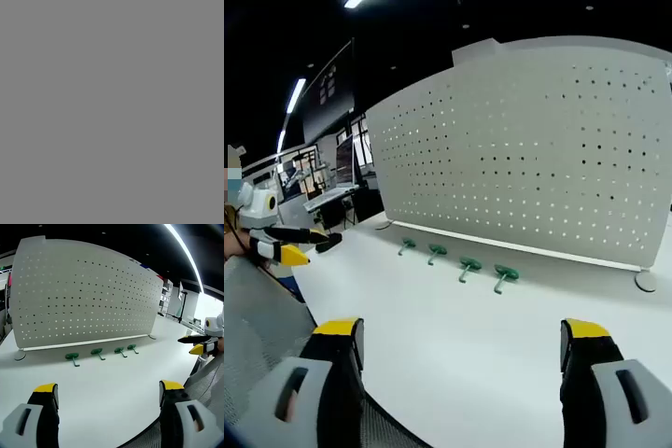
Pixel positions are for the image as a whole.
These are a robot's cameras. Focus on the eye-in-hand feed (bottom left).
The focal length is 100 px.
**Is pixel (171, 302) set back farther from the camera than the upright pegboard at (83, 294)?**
yep

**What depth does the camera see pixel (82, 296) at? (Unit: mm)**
302 millimeters

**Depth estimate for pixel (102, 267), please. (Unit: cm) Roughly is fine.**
29 centimeters

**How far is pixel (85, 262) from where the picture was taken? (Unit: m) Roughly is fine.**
0.25 meters

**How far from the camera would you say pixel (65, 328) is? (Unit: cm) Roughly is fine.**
32 centimeters

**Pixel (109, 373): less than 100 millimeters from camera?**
nope

